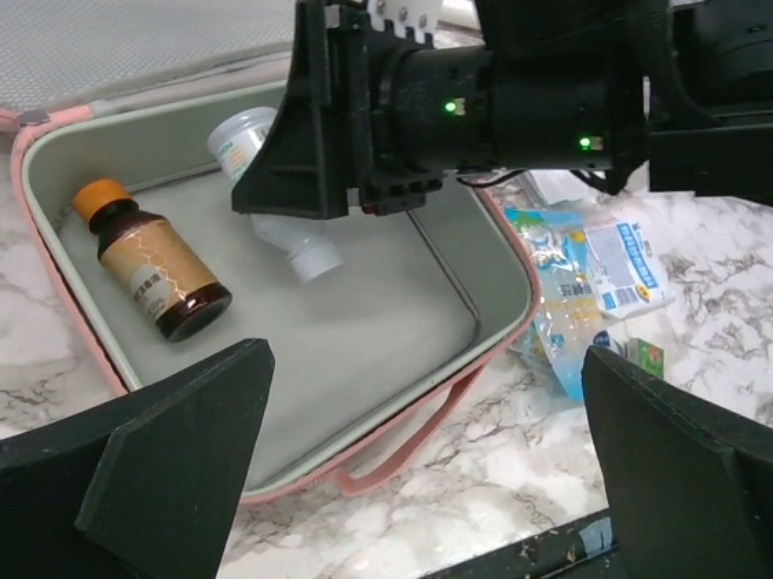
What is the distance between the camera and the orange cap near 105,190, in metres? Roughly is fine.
The depth is 0.31 metres.
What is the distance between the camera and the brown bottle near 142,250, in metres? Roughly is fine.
The depth is 0.30 metres.
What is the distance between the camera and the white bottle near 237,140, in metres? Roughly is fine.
The depth is 0.31 metres.
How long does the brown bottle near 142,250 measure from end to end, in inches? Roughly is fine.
close to 4 inches
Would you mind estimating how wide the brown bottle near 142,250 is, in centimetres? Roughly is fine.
Around 4 centimetres, I'd say.
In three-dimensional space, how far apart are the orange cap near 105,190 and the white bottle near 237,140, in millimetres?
Straight line: 82 millimetres.
